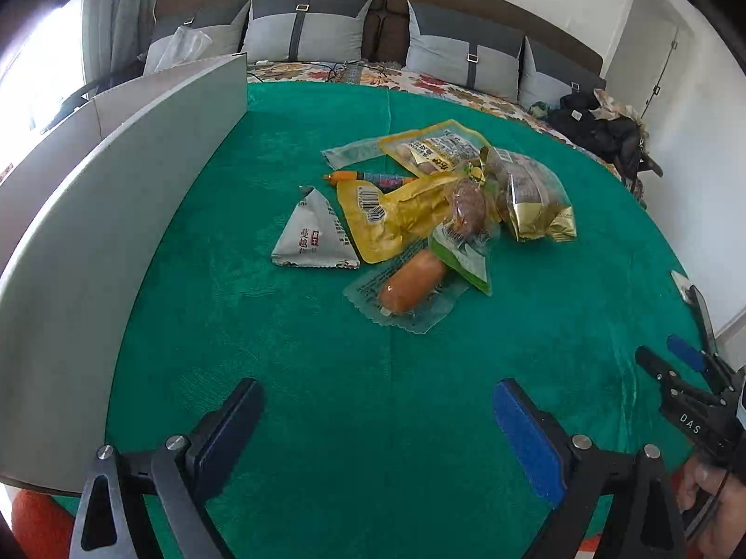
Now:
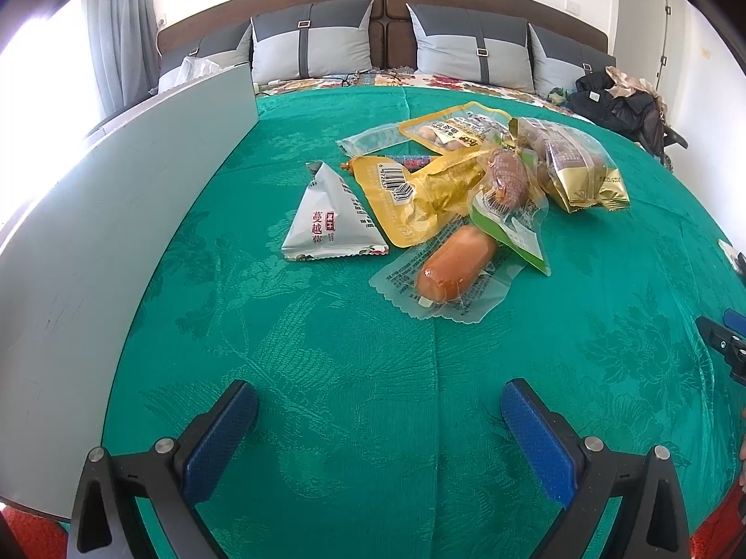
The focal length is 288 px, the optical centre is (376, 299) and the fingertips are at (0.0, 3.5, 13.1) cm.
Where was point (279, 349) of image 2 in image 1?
[268, 343]
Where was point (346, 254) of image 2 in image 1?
[325, 266]
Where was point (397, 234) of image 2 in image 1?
[368, 251]
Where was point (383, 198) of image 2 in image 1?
[359, 219]
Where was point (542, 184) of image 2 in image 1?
[499, 211]
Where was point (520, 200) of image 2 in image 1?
[475, 230]
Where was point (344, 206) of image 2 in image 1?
[328, 226]
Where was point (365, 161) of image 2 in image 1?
[347, 182]
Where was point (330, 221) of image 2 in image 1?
[315, 238]
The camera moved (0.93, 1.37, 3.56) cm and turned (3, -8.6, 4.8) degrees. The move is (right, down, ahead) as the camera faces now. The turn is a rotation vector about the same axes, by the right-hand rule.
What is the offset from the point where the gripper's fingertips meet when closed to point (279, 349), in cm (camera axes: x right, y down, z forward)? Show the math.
Match in image 1: (268, 343)
Lens distortion: small
With the camera's turn undone = (268, 343) rotated by (-3, 8.6, -4.8) degrees = (319, 363)
Disparity in x = 319 − 279 = 40 px
Pixels from centre = 319 − 376 = -57 px
Depth = (focal length × move right − pixels from centre × move ahead) / disparity = (288 × 0.93 − (-57) × 3.56) / 40 = (267.84 − (-202.92)) / 40 = 470.76 / 40 = 11.8 cm
Right of the camera ≈ -4.2 cm
Down from the camera ≈ 2.1 cm
From the fingertips = (right, down, depth) − fingertips = (-4.2, 2.1, 11.8) − (0.0, 3.5, 13.1) = (-4.2, -1.4, -1.3) cm
Between the fingers? maybe
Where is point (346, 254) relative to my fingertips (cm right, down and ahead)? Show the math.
Match in image 1: (325, 266)
Lens distortion: small
With the camera's turn undone = (325, 266) rotated by (-3, 8.6, -4.8) degrees = (367, 284)
Disparity in y = 284 − 254 = 30 px
Pixels from centre = 284 − 299 = -15 px
Depth = (focal length × move down − pixels from centre × move ahead) / disparity = (288 × 1.37 − (-15) × 3.56) / 30 = (394.56 − (-53.4)) / 30 = 447.96 / 30 = 14.9 cm
Right of the camera = (x − centre x) × depth / focal length = (346 − 376) × 14.9 / 288 = -1.6 cm
Down from the camera = (y − centre y) × depth / focal length = (254 − 299) × 14.9 / 288 = -2.3 cm
From the fingertips = (right, down, depth) − fingertips = (-1.6, -2.3, 14.9) − (0.0, 3.5, 13.1) = (-1.6, -5.8, 1.8) cm
Between the fingers? no
